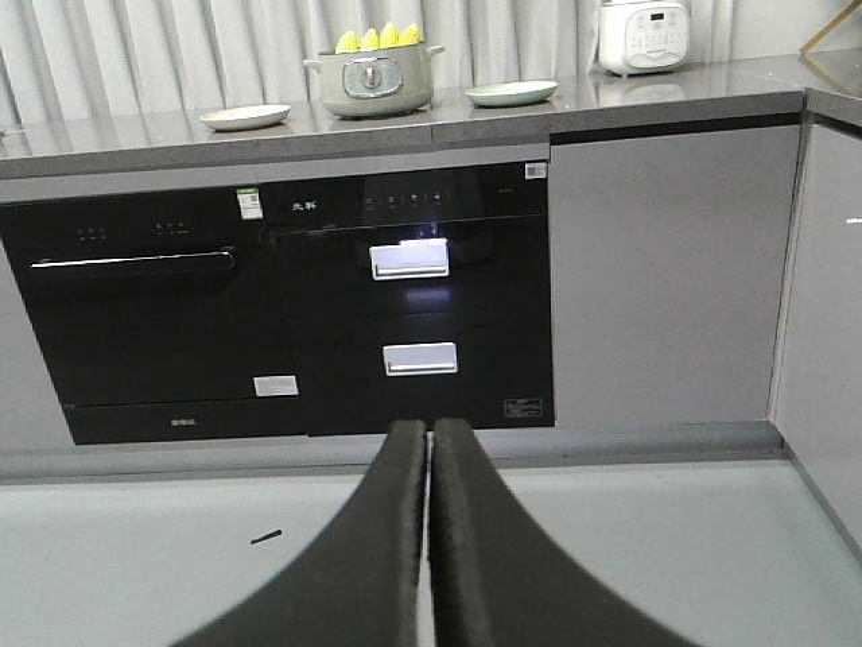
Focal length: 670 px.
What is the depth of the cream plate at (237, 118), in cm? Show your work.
Actual size ≈ 17.3 cm
Endpoints: (204, 123), (287, 112)
Size in pixels = √((287 - 204)² + (123 - 112)²) = 84 px
Depth = focal length · actual size / size in pixels = 670 · 17.3 / 84 = 138.0 cm
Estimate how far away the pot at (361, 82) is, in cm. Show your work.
Actual size ≈ 23.4 cm
Endpoints: (320, 87), (432, 76)
Size in pixels = √((432 - 320)² + (87 - 76)²) = 113 px
Depth = focal length · actual size / size in pixels = 670 · 23.4 / 113 = 138.7 cm
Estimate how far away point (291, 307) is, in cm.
146.4
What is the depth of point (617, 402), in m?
1.51
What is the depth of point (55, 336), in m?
1.53
